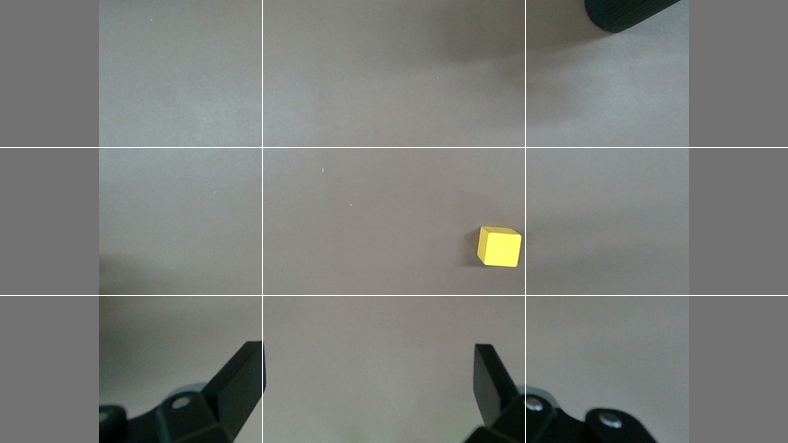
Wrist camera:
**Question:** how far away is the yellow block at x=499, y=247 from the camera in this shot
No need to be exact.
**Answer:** ~0.52 m.

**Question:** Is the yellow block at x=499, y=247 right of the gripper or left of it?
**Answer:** Right.

